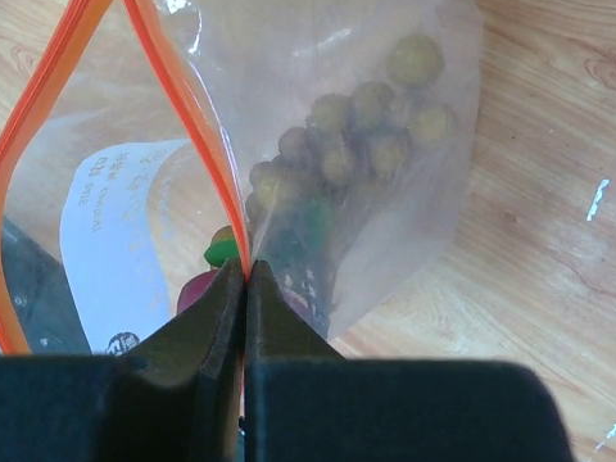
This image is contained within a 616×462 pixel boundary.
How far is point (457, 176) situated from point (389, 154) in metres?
0.046

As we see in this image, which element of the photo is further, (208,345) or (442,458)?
(208,345)

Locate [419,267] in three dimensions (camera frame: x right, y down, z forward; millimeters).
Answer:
(75, 24, 347)

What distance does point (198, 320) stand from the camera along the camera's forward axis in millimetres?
96

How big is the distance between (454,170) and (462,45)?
7.7 cm

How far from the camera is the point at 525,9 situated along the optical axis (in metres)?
0.297

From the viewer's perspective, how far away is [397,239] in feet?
1.125

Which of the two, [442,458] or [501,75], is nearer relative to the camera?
[442,458]

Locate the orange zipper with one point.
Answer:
[25, 113]

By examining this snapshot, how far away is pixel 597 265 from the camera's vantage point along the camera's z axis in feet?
1.018

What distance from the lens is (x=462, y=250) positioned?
338 mm

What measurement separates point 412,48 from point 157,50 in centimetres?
24.0

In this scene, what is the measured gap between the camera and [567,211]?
0.310 metres

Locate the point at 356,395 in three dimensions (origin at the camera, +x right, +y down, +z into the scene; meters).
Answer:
(0.003, 0.011, 0.033)

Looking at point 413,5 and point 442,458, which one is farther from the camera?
point 413,5

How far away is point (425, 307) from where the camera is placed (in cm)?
35.5

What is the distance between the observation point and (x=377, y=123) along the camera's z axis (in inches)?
12.64

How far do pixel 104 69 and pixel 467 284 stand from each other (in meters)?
0.331
